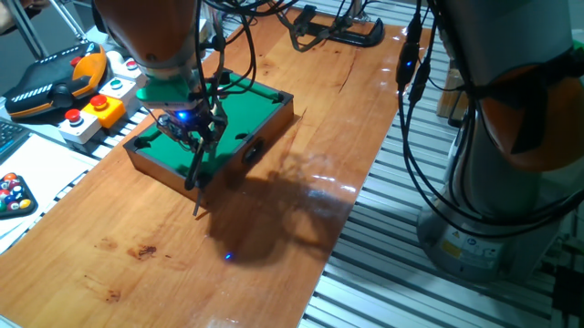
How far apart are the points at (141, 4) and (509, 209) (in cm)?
60.0
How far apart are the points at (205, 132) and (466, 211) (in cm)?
49.8
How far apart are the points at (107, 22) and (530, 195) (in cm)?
66.1
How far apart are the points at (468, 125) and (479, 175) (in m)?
0.087
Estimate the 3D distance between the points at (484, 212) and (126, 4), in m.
0.595
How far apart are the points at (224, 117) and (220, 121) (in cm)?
1.3
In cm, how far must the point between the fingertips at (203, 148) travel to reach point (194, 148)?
2.0
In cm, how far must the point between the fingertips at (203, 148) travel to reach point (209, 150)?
2.1
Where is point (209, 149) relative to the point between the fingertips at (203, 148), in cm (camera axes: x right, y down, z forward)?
1.7, 0.2, -1.6
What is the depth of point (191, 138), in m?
0.856
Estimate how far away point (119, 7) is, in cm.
51.7
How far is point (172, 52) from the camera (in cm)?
59.6
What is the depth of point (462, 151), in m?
0.699
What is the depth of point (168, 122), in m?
0.812
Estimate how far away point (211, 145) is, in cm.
87.0
